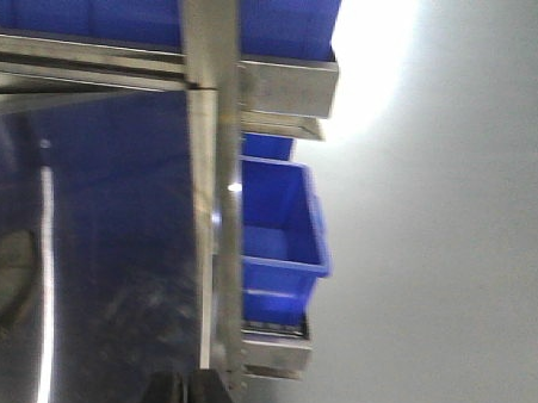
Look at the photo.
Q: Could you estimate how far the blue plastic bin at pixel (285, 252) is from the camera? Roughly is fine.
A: about 148 cm
